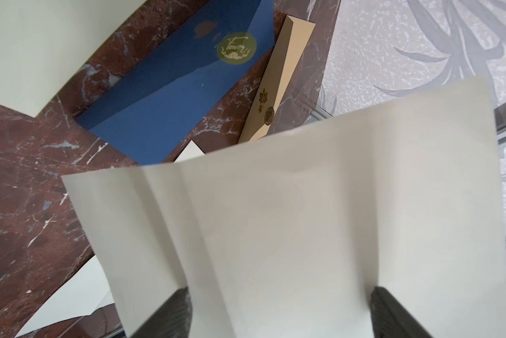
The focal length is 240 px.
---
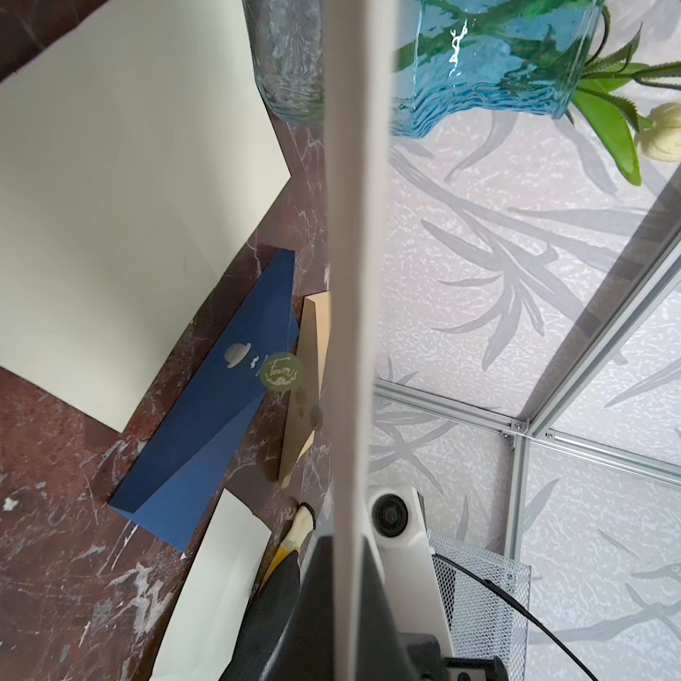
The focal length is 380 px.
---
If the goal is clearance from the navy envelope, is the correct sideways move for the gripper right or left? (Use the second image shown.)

right

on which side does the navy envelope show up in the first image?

left

